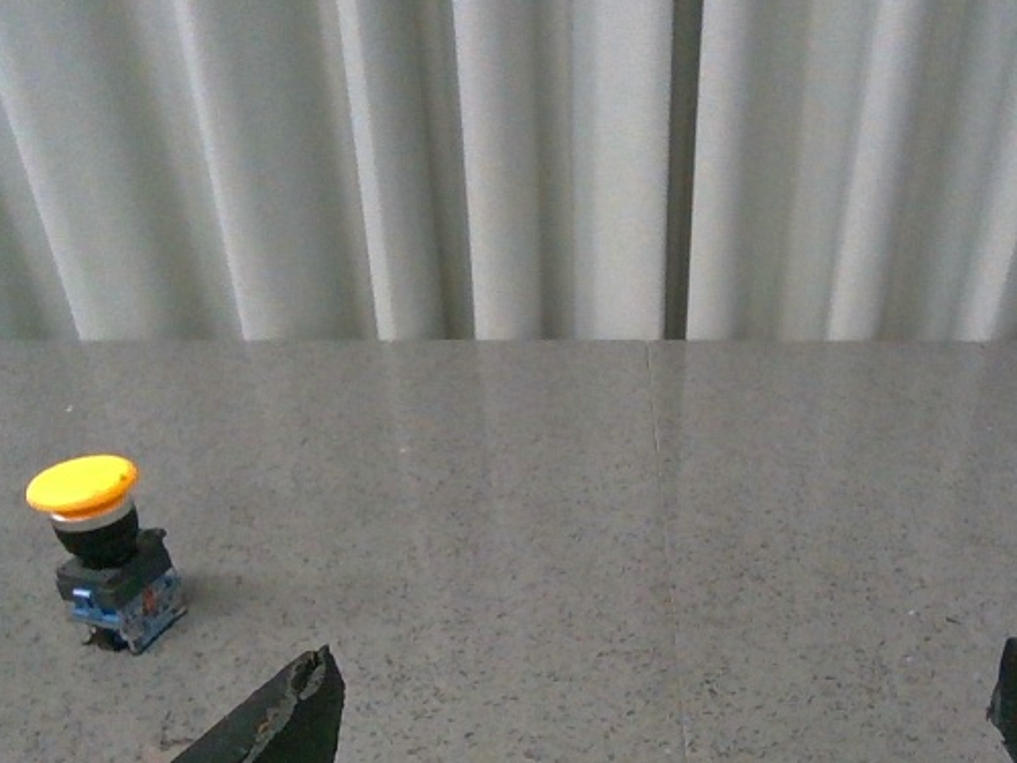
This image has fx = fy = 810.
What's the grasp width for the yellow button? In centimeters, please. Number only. 3.8
